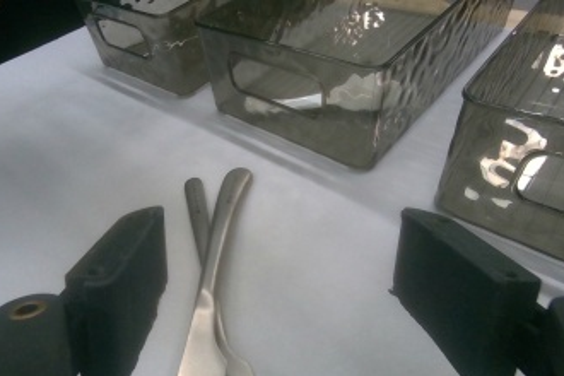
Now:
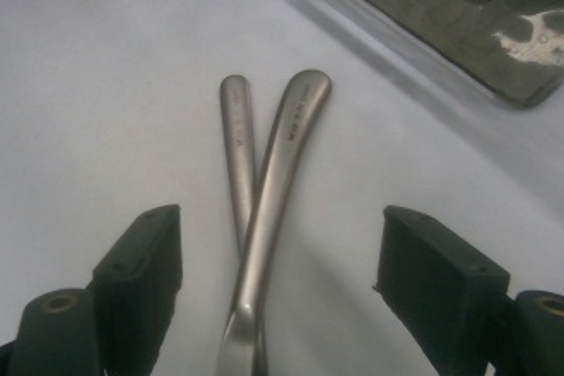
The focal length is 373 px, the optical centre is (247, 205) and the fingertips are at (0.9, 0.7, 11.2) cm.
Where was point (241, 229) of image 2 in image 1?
[202, 255]
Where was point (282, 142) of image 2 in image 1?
[223, 204]
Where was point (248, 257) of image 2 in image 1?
[207, 264]
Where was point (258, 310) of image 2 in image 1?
[216, 295]
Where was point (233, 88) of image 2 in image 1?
[192, 184]
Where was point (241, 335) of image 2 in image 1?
[203, 306]
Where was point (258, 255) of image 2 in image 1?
[215, 261]
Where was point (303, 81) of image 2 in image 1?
[234, 173]
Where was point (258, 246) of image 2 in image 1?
[215, 256]
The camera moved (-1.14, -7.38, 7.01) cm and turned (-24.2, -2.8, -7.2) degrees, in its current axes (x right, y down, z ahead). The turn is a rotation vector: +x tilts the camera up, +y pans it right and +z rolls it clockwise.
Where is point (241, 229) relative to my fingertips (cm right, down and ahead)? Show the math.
Same point in image 1: (202, 255)
Lens distortion: small
Without the rotation = (202, 255) rotated by (24.2, 2.8, 7.2) degrees = (223, 89)
Shift in y = 89 − 229 = -140 px
Pixels from centre = 89 − 205 = -116 px
Depth = (focal length × move down − pixels from centre × move ahead) / shift = (373 × (-7.38) − (-116) × 7.01) / (-140) = (-2752.74 − (-813.16)) / (-140) = -1939.58 / (-140) = 13.9 cm
Right of the camera = (x − centre x) × depth / focal length = (241 − 247) × 13.9 / 373 = -0.2 cm
Down from the camera = (y − centre y) × depth / focal length = (229 − 205) × 13.9 / 373 = 0.9 cm
From the fingertips = (right, down, depth) − fingertips = (-0.2, 0.9, 13.9) − (0.9, 0.7, 11.2) = (-1.1, 0.2, 2.7) cm
Between the fingers? no
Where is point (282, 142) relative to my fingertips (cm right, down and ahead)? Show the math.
Same point in image 1: (223, 204)
Lens distortion: small
Without the rotation = (223, 204) rotated by (24.2, 2.8, 7.2) degrees = (251, 35)
Shift in y = 35 − 142 = -107 px
Pixels from centre = 35 − 205 = -170 px
Depth = (focal length × move down − pixels from centre × move ahead) / shift = (373 × (-7.38) − (-170) × 7.01) / (-107) = (-2752.74 − (-1191.7)) / (-107) = -1561.04 / (-107) = 14.6 cm
Right of the camera = (x − centre x) × depth / focal length = (282 − 247) × 14.6 / 373 = 1.4 cm
Down from the camera = (y − centre y) × depth / focal length = (142 − 205) × 14.6 / 373 = -2.5 cm
From the fingertips = (right, down, depth) − fingertips = (1.4, -2.5, 14.6) − (0.9, 0.7, 11.2) = (0.5, -3.2, 3.4) cm
Between the fingers? no
